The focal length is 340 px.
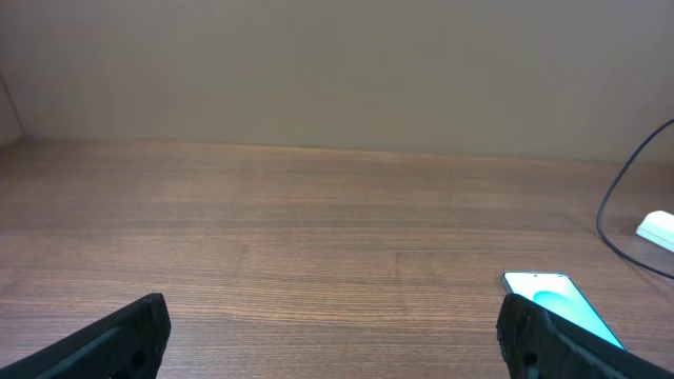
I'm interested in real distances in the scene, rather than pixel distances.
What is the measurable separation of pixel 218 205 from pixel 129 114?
31.0 centimetres

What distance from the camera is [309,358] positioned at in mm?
268

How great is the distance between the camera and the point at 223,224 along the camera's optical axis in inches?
16.33

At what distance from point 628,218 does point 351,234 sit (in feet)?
1.299

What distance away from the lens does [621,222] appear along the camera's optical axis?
464 mm

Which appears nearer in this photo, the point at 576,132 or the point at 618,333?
the point at 618,333

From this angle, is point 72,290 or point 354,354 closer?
point 354,354

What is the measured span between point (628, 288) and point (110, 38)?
78.0cm

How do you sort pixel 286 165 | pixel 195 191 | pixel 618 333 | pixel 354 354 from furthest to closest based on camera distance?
pixel 286 165, pixel 195 191, pixel 618 333, pixel 354 354

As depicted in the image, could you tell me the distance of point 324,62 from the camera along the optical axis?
22.13 inches

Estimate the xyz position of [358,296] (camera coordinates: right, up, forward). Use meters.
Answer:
(0.020, -0.101, 0.328)

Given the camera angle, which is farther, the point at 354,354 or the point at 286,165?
the point at 286,165

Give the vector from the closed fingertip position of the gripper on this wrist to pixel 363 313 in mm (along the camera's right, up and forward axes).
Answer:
(25, -78, 215)

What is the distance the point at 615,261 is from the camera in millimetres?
391

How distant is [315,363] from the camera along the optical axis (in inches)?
10.44

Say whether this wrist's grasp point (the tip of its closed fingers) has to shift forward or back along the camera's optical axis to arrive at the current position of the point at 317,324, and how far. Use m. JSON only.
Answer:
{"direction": "forward", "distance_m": 0.201}

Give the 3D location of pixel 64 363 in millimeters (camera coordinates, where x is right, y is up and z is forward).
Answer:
(-48, -31, 60)

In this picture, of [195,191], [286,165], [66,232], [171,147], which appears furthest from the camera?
[171,147]

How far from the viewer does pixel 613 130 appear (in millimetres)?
622

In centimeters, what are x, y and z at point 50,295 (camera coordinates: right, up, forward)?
(-26.3, -9.6, 30.9)

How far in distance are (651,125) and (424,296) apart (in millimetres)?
609

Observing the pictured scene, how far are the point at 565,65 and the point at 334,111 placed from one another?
39.3cm

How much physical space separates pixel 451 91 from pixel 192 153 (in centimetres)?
45.9

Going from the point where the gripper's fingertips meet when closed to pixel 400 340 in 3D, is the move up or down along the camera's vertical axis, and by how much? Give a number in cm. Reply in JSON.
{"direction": "down", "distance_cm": 9.3}

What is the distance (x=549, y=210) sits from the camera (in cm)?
48.2

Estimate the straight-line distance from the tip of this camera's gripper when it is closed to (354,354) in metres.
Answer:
0.204

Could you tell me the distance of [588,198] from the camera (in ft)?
1.702
